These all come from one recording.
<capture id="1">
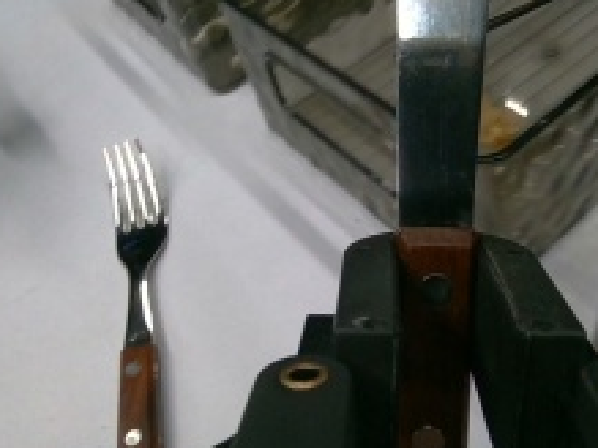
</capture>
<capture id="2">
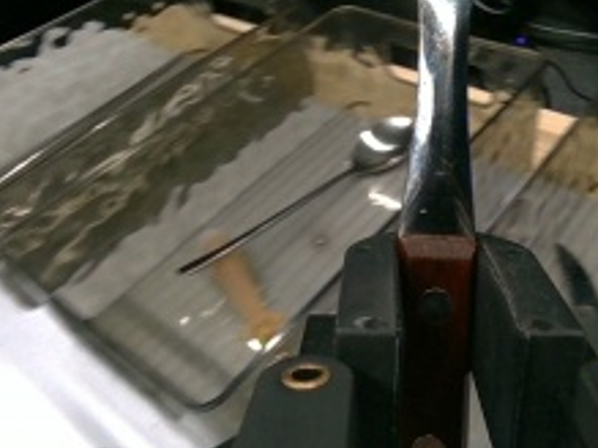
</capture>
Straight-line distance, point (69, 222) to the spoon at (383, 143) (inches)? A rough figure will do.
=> 8 in
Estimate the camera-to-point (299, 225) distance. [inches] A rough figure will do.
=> 14 in
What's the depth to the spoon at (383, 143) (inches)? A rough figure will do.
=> 15 in
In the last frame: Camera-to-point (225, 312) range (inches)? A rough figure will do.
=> 13 in
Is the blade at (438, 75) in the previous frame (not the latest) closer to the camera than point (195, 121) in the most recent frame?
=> yes
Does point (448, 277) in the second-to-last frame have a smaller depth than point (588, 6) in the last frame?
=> yes
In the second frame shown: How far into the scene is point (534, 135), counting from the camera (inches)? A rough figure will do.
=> 14 in
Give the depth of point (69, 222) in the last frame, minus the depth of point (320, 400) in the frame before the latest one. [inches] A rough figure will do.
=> 11 in
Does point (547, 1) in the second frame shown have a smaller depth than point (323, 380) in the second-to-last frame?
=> no
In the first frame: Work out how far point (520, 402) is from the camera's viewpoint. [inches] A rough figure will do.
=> 3 in
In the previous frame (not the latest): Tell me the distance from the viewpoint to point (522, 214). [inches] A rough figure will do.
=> 7 in
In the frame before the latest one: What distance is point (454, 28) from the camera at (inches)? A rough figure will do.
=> 3 in
